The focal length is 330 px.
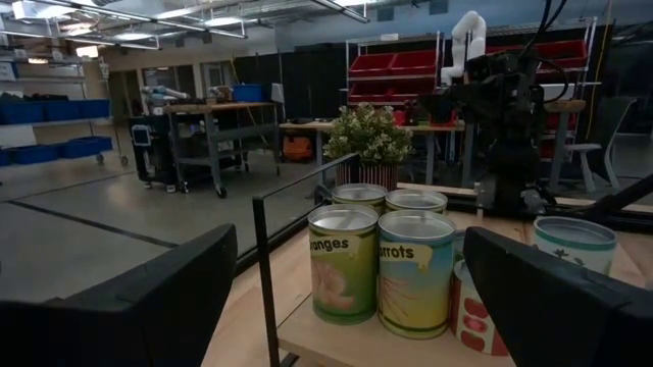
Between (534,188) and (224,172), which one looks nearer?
(534,188)

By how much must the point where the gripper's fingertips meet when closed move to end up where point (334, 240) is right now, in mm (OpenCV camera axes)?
(-5, 28, 180)

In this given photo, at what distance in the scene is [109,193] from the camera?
12.626 ft

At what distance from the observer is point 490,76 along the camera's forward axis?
50.9 centimetres

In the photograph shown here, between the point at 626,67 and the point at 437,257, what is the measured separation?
477.5cm

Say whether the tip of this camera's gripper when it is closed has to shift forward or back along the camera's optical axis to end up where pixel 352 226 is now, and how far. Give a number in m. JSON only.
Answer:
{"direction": "forward", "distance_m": 0.194}

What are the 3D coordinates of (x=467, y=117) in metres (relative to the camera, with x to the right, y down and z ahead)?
(0.238, -0.118, 0.562)

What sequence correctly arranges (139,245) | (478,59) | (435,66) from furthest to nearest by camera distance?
1. (435,66)
2. (139,245)
3. (478,59)

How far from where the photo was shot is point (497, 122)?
0.576m

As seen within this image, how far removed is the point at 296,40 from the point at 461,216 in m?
5.007

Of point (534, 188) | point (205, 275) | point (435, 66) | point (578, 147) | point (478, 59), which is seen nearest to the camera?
point (205, 275)

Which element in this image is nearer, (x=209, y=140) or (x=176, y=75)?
(x=209, y=140)

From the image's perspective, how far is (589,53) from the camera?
293.9 centimetres

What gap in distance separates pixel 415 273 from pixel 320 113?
4249 millimetres

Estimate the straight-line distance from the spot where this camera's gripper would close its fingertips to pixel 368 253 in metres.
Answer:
0.195

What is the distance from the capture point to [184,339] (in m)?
0.074

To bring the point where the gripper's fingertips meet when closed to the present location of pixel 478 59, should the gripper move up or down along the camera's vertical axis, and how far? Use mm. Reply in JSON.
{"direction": "up", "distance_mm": 237}

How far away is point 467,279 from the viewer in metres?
0.282

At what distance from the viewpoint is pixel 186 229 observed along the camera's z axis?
2790 mm

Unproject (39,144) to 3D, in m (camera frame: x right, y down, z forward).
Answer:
(-3.710, -0.548, 4.189)

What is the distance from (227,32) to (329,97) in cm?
201.2

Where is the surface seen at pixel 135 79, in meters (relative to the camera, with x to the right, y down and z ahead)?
(-3.060, -1.709, 5.180)

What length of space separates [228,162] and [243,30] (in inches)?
85.88

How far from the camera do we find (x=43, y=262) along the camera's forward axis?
2309mm

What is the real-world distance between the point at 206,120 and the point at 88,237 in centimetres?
152.0

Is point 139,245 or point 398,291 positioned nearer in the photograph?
point 398,291

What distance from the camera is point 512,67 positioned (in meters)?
0.556
